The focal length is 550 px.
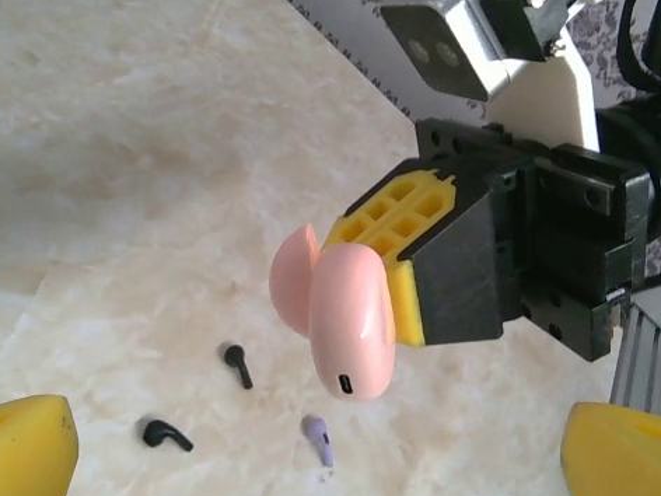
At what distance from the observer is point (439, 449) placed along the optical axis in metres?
0.45

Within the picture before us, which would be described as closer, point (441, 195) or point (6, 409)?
point (6, 409)

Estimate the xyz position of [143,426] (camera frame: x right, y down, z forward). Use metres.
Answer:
(-0.117, 0.111, 0.344)

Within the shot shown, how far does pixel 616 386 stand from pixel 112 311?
0.54 metres

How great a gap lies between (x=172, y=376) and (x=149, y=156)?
0.19 metres

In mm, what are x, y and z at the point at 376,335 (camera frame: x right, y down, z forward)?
(12, 24, 153)

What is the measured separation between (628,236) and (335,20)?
678 mm

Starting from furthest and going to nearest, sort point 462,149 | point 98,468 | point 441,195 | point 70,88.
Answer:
point 70,88 → point 98,468 → point 462,149 → point 441,195

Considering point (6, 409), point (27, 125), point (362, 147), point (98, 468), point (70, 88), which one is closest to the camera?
point (6, 409)

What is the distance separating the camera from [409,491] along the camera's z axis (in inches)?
16.48

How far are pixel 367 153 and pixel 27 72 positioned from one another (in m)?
0.34

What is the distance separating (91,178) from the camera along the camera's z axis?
0.42 metres

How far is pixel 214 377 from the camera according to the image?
387 millimetres

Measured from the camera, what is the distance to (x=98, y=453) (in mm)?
323

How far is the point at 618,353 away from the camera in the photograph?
66.2cm

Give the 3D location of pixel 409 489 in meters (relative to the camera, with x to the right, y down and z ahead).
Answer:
(0.059, 0.180, 0.419)

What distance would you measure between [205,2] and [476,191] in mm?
543

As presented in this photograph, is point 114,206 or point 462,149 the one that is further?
point 114,206

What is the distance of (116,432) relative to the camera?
334mm

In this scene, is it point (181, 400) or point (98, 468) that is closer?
point (98, 468)

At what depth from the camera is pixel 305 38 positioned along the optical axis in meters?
0.68

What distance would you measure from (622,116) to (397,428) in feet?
1.00

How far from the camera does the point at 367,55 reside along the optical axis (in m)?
0.77
